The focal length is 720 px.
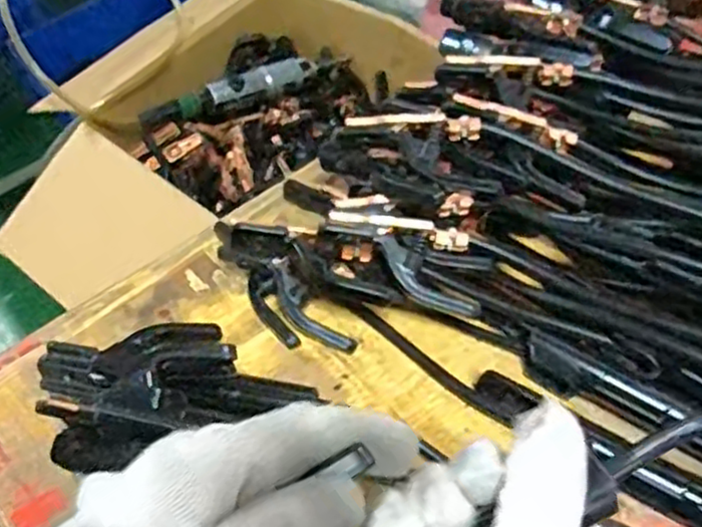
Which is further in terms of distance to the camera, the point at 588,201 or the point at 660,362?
the point at 588,201

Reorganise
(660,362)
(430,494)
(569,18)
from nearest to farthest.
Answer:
(430,494), (660,362), (569,18)

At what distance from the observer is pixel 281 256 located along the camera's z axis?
52.3cm

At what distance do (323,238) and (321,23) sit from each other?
1.875 feet

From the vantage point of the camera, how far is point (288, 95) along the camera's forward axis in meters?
0.950

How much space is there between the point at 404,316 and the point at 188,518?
1.040ft

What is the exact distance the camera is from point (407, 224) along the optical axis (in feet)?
1.633

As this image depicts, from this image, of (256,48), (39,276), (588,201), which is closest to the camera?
(588,201)

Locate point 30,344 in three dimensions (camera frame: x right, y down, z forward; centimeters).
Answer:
(-24.2, 6.1, 52.6)

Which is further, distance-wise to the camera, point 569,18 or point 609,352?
point 569,18

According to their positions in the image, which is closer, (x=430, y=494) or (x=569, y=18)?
(x=430, y=494)

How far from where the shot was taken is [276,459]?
254 mm

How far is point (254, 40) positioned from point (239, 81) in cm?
9.2

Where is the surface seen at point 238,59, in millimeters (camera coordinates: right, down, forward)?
(-151, -267, 962)

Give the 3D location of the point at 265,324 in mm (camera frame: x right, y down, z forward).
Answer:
(-65, 46, 538)

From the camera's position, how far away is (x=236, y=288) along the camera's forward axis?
0.556 m

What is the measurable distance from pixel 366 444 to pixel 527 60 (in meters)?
0.398

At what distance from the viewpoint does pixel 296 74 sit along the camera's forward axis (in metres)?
0.955

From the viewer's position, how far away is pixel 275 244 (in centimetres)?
51.5

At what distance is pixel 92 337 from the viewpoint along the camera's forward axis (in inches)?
20.83

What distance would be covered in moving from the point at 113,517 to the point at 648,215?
0.420 m

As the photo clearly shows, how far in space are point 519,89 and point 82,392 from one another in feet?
1.270

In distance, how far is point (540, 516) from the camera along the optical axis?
0.250 meters
